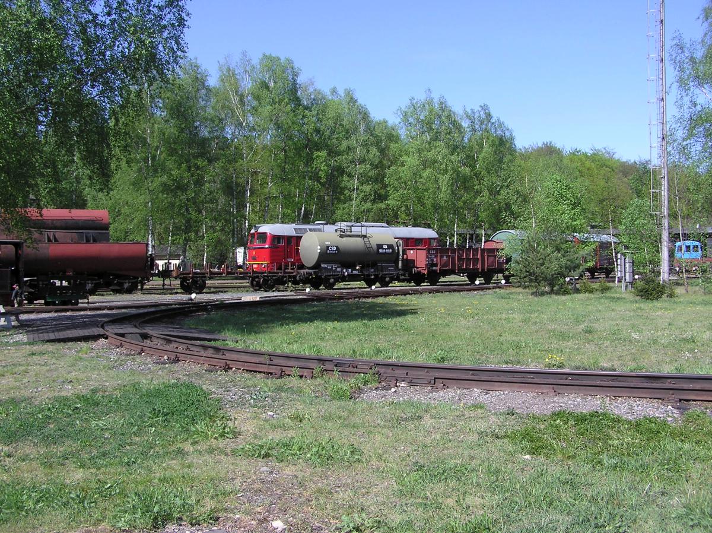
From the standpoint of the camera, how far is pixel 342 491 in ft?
16.1

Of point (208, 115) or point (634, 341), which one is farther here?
point (208, 115)

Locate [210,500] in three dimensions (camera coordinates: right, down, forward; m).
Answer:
(-1.13, 1.81, 4.69)

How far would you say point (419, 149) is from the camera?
54500mm

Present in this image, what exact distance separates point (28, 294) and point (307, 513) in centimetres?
2282

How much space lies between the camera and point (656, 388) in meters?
7.79

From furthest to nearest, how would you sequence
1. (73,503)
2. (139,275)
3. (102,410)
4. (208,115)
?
(208,115)
(139,275)
(102,410)
(73,503)

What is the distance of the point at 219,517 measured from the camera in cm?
446

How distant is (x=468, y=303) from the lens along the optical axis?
2319cm

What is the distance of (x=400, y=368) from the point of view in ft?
30.5

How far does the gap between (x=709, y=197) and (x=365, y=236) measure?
1793cm

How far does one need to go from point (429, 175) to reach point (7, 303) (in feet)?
130

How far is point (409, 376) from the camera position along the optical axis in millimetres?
8945

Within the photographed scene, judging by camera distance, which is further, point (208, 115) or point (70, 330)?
point (208, 115)

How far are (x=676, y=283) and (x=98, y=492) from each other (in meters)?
35.0

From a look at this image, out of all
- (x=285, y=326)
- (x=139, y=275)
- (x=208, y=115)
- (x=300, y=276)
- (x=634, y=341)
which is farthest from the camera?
(x=208, y=115)

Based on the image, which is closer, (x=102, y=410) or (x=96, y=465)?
(x=96, y=465)

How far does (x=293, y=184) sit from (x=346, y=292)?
2271cm

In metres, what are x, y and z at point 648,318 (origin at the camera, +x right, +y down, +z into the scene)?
(8.60, 1.53, 17.84)

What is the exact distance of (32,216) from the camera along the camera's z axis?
73.4 ft

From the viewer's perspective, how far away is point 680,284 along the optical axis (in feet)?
110

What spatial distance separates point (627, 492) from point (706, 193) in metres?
30.7

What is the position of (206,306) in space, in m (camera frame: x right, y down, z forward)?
(-5.21, 1.39, 21.08)
